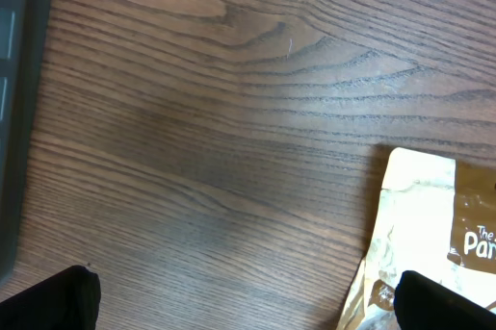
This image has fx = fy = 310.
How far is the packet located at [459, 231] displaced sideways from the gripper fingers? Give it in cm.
13.3cm to the right
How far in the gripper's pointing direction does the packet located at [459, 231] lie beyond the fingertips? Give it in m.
Roughly 0.085m
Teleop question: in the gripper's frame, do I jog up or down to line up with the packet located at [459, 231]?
Down
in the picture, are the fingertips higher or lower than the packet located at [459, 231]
Lower
